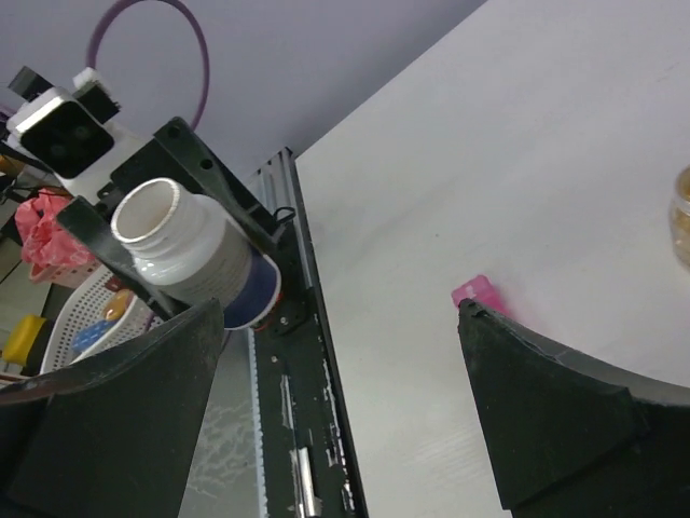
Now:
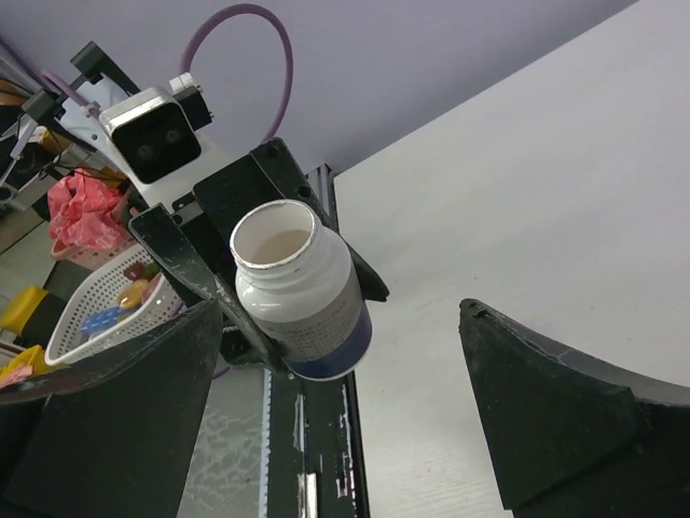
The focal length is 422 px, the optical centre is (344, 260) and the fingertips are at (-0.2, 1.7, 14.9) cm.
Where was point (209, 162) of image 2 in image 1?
[124, 150]
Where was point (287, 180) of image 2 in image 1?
[190, 156]
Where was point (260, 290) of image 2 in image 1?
[147, 260]
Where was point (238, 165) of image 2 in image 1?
[148, 149]
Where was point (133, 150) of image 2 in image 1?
[46, 151]
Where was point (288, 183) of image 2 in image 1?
[192, 159]
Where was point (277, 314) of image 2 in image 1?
[170, 278]
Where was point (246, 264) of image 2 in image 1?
[123, 240]
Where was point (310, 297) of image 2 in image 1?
[190, 259]
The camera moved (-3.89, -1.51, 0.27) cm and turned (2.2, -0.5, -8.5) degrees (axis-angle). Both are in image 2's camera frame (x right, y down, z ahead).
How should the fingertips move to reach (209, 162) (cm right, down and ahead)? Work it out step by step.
Same point in image 1: (124, 150)
Lens distortion: small
With the camera's turn undone = (124, 150) rotated by (-2.2, 0.5, 8.5) degrees = (148, 137)
Parallax in x = 148 - 209 = -61 px
Pixels from centre = 148 - 344 = -196 px
Depth = (focal length × move right - pixels from centre × move ahead) / parallax = (422 × (-3.89) - (-196) × 0.27) / (-61) = (-1641.58 - (-52.92)) / (-61) = -1588.66 / (-61) = 26.0 cm
Right of the camera = (x - centre x) × depth / focal length = (209 - 344) × 26.0 / 422 = -8.3 cm
Down from the camera = (y - centre y) × depth / focal length = (162 - 260) × 26.0 / 422 = -6.0 cm
Offset = (right, down, depth) - fingertips = (-8.3, -6.0, 26.0) - (-0.2, 1.7, 14.9) = (-8.1, -7.7, 11.1) cm
Between the fingers? no
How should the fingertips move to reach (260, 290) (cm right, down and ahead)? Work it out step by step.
Same point in image 1: (147, 260)
Lens distortion: small
With the camera's turn undone = (147, 260) rotated by (-2.2, 0.5, 8.5) degrees = (153, 247)
Parallax in x = 153 - 260 = -107 px
Pixels from centre = 153 - 344 = -191 px
Depth = (focal length × move right - pixels from centre × move ahead) / parallax = (422 × (-3.89) - (-191) × 0.27) / (-107) = (-1641.58 - (-51.57)) / (-107) = -1590.01 / (-107) = 14.9 cm
Right of the camera = (x - centre x) × depth / focal length = (260 - 344) × 14.9 / 422 = -3.0 cm
Down from the camera = (y - centre y) × depth / focal length = (290 - 260) × 14.9 / 422 = 1.1 cm
Offset = (right, down, depth) - fingertips = (-3.0, 1.1, 14.9) - (-0.2, 1.7, 14.9) = (-2.8, -0.6, 0.0) cm
Between the fingers? maybe
